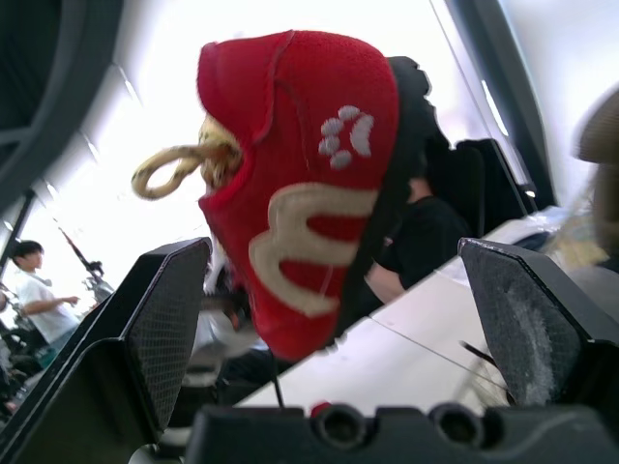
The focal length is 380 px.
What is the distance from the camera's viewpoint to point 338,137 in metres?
0.127

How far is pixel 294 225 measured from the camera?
5.56 inches

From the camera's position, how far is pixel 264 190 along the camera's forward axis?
137 mm

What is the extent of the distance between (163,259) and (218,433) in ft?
0.136

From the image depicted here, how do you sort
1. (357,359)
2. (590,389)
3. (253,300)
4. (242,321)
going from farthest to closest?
(357,359)
(242,321)
(253,300)
(590,389)

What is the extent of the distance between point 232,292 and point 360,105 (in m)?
0.163

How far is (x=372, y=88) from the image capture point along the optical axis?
0.124m

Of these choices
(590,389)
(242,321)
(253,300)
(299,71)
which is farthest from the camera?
(242,321)

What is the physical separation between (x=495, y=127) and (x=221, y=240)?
105.5 centimetres

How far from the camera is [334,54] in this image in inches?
4.82

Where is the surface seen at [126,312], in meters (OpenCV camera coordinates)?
(-0.032, 0.014, 0.065)

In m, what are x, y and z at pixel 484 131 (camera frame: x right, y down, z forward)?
(0.488, -0.283, 1.063)

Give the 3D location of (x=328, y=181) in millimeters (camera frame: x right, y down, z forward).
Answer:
(6, -18, 133)

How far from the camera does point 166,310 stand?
2.97 inches

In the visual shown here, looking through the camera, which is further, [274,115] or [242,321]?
[242,321]

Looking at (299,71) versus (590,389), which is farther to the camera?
(299,71)

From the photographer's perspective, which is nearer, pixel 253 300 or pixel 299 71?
pixel 299 71

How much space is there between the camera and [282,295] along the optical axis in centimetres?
15.9

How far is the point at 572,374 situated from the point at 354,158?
0.287 ft

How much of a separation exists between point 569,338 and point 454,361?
1.609ft

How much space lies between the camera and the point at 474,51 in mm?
960

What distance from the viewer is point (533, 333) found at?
0.241ft

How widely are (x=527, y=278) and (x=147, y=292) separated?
7.4 centimetres
